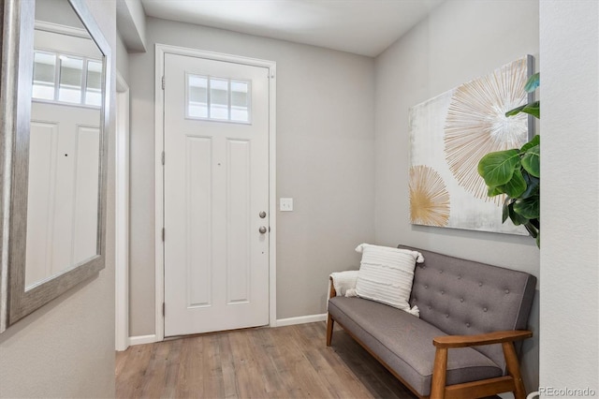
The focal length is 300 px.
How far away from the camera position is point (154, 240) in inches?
98.9

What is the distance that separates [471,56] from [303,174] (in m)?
1.64

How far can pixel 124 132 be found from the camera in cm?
238

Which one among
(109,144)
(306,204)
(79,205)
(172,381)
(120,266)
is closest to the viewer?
(79,205)

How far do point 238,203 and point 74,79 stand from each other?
5.89 feet

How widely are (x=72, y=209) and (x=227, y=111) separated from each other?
6.26 feet

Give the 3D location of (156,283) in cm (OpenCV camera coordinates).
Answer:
(-121, 71, 251)

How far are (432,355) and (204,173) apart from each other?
84.8 inches

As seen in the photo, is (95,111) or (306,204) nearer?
(95,111)

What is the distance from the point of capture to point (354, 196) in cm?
313

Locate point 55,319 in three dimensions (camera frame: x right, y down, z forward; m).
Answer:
(-0.76, 0.37, 0.92)

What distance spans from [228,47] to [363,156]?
1694mm

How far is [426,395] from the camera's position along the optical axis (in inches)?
56.0

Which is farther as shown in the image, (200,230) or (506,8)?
(200,230)

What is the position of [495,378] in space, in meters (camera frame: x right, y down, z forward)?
(1.00, 0.91, 1.51)

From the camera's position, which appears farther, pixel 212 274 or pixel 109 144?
pixel 212 274

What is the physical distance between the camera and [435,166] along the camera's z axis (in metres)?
2.33

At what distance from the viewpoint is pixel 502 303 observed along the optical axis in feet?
5.43

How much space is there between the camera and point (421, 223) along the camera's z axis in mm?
2477

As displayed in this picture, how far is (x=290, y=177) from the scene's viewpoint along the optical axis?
2916mm

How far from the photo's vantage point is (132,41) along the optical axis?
7.61ft

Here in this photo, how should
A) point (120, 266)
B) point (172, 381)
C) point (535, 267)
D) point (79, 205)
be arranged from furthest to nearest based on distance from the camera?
point (120, 266), point (172, 381), point (535, 267), point (79, 205)

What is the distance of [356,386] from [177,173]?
212 cm
